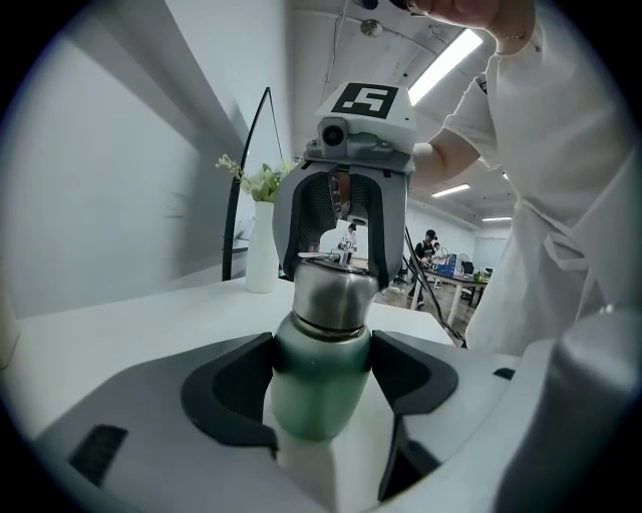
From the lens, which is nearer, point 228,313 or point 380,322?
point 228,313

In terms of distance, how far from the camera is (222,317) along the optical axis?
235 millimetres

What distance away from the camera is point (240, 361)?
6.2 centimetres

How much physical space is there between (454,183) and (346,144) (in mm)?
5732

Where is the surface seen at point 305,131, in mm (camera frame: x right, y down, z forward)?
(-354, -2702, 2689)

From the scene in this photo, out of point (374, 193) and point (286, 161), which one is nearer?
point (374, 193)

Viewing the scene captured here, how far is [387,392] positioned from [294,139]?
13.389 ft

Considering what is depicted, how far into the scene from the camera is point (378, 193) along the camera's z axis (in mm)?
105

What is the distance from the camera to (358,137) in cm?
10.7

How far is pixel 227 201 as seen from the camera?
3.302 ft

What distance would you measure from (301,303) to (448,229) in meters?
6.719

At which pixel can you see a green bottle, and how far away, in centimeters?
(319,386), 7.8 centimeters

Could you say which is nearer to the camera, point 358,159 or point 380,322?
point 358,159

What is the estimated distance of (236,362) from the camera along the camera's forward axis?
0.193 ft

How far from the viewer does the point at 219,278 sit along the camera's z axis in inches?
41.88

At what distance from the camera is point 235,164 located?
0.322 metres

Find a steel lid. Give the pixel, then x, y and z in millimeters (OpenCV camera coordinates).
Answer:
(334, 294), at (7, 21, 85)

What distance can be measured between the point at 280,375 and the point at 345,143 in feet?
0.610

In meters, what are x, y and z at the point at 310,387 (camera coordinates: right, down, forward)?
(-0.007, 0.082, 0.078)
